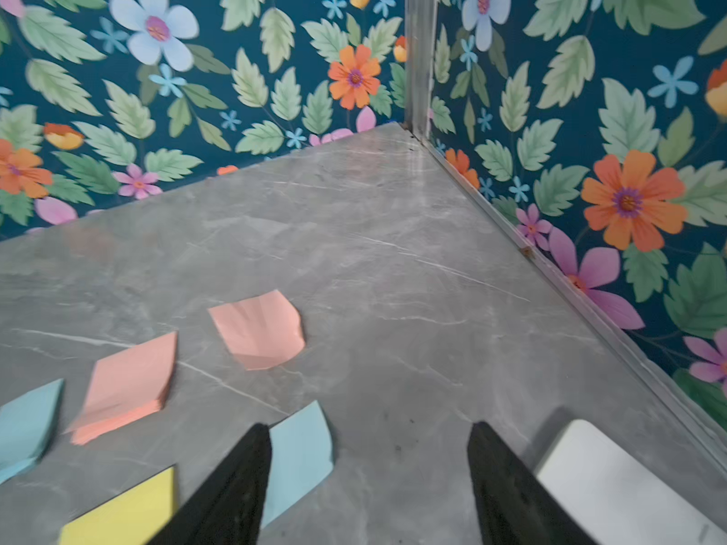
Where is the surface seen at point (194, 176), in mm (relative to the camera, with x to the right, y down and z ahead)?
(-275, -146, 491)

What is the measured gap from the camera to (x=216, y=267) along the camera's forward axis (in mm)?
366

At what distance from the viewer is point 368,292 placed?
32.3 centimetres

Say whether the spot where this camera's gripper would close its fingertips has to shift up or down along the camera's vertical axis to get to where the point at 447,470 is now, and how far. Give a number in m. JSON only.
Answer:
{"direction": "down", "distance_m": 0.085}

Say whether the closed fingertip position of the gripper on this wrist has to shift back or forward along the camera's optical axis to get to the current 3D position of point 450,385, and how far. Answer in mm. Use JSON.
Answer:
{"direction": "forward", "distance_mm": 164}

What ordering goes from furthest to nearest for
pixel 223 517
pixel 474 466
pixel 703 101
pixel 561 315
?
pixel 561 315
pixel 703 101
pixel 474 466
pixel 223 517

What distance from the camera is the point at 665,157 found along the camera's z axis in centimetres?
24.6

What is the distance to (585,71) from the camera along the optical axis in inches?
11.02

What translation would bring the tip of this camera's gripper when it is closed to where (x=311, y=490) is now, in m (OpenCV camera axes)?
(-0.037, 0.099, 0.129)

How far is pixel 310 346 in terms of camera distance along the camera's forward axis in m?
0.293

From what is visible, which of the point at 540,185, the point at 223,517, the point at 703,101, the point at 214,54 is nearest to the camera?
the point at 223,517

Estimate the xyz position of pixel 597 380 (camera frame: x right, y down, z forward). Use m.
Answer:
(0.189, 0.082, 0.252)

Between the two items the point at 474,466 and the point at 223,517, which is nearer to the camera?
the point at 223,517

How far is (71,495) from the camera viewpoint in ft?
0.783

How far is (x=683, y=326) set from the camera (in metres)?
0.265

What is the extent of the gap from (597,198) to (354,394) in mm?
296

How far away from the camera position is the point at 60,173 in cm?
43.0

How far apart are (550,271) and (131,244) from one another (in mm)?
517

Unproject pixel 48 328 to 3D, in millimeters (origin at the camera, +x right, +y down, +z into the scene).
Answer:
(-352, 58, 338)

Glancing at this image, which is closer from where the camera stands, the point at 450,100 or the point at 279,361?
the point at 279,361

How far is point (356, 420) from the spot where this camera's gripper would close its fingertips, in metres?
0.166

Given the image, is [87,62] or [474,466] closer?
[474,466]

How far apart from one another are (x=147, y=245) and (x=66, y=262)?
0.110 meters

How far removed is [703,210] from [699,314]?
81 mm

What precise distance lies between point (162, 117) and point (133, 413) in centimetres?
37.2

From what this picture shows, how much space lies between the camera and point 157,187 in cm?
48.5

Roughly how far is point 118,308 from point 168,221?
135mm
